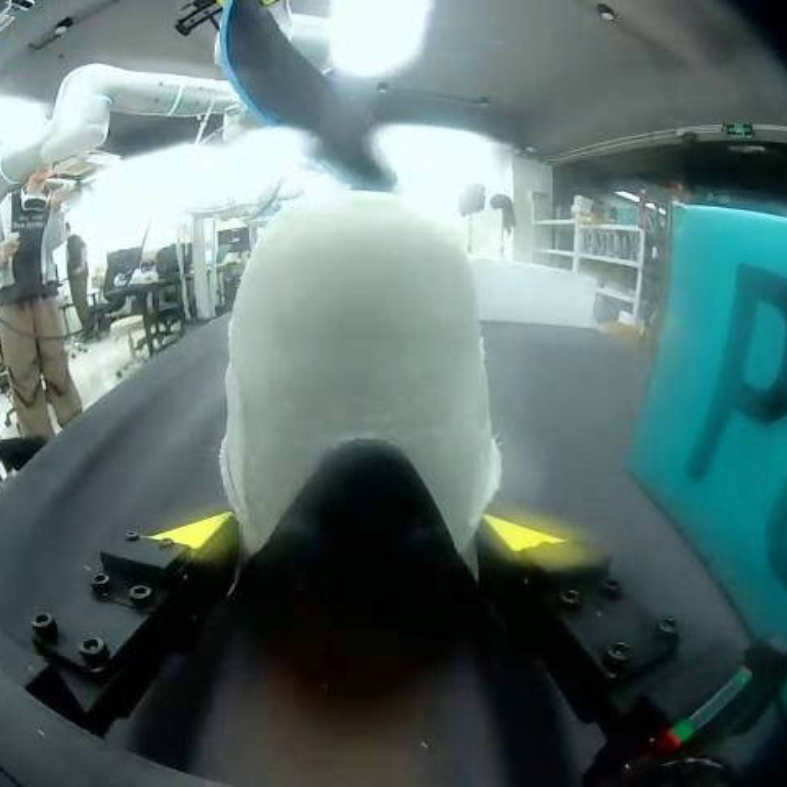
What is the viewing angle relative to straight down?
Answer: About 66 degrees
